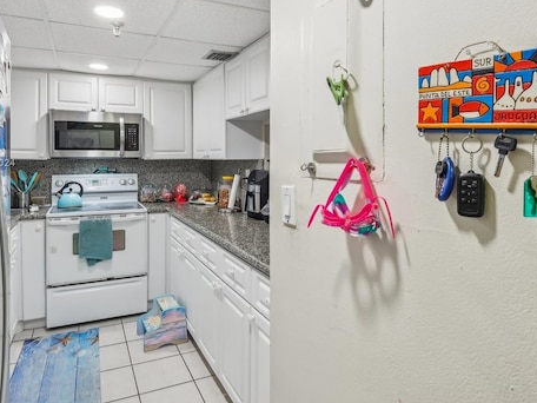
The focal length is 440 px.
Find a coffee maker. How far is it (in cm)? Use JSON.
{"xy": [257, 193], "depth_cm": 245.9}
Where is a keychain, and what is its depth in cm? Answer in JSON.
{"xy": [471, 185], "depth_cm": 78.4}
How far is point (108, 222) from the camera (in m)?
2.693
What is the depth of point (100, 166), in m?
3.295
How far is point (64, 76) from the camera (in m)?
2.975
